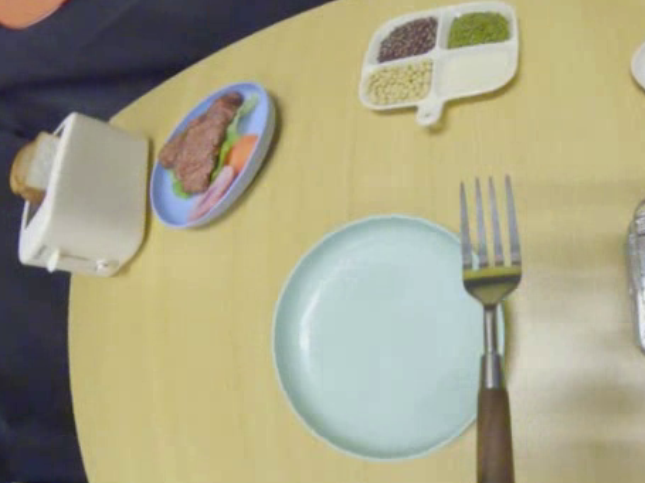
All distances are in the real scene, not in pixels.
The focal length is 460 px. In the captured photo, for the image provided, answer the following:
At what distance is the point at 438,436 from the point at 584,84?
372mm

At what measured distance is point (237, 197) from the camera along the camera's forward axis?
0.511 metres

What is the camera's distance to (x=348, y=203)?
0.439 m

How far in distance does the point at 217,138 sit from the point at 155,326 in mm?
270

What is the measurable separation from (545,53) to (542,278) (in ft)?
0.874

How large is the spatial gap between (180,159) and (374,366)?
1.261ft

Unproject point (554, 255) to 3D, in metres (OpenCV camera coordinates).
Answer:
(0.172, 0.008, 0.310)

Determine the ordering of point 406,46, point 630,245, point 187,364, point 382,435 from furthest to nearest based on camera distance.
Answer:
point 187,364
point 406,46
point 382,435
point 630,245

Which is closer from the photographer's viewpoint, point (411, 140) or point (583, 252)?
point (583, 252)

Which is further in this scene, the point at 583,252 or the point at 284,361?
the point at 284,361

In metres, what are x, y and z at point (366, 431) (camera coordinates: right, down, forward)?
(0.028, 0.176, 0.347)

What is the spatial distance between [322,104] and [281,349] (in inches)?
12.06

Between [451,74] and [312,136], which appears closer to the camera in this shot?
[451,74]

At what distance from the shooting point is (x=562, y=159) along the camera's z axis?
0.334 m

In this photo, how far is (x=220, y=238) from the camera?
1.738 feet

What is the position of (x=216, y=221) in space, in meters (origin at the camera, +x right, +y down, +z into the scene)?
(-0.131, -0.032, 0.544)

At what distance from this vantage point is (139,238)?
0.590 m

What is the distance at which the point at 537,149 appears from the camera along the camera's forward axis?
34.9cm

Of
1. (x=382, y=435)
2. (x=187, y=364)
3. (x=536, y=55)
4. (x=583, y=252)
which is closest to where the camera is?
(x=583, y=252)

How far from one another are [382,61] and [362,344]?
33.8 centimetres

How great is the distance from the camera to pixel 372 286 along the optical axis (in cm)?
38.3

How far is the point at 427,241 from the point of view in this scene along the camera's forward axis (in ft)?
1.178

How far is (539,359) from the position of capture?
0.955 ft
